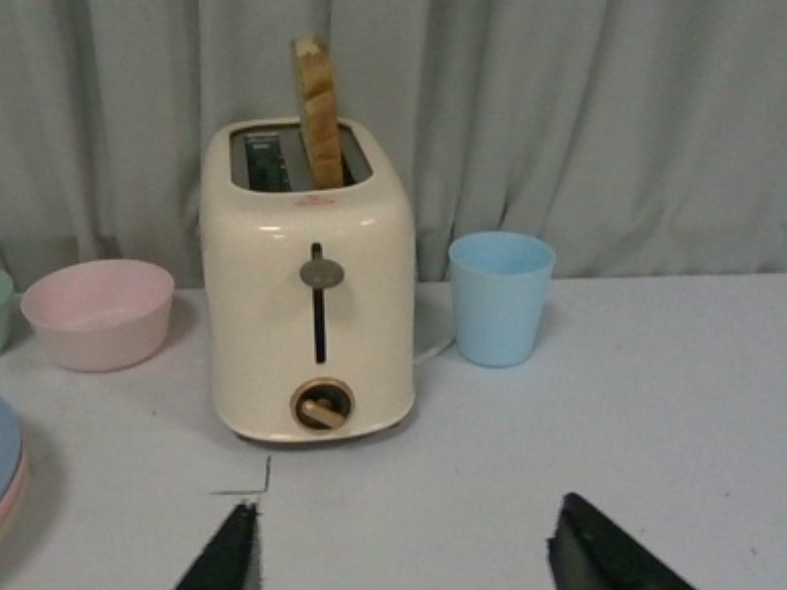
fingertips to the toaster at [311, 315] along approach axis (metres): 0.34
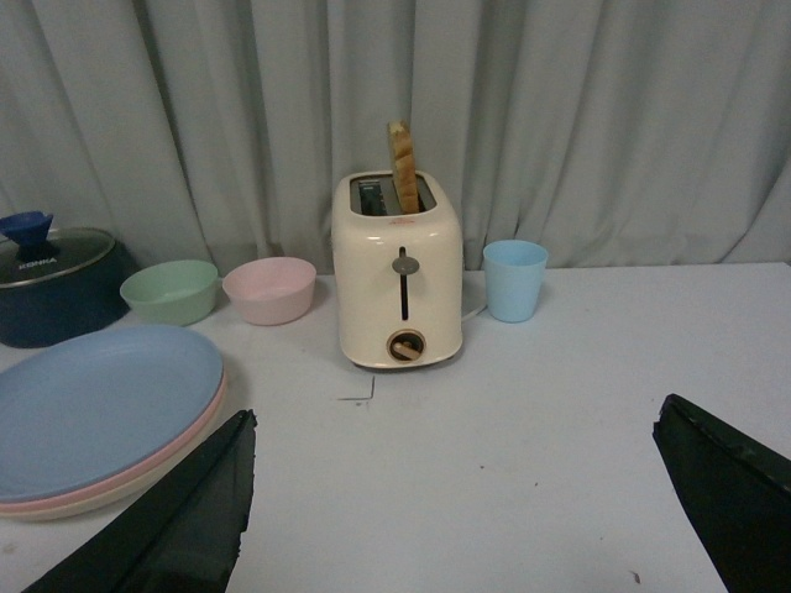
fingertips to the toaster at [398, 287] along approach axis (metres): 0.34
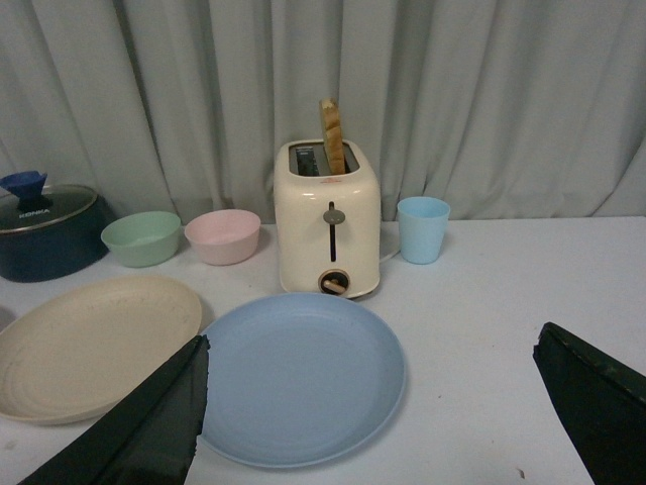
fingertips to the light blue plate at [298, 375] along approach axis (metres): 0.22
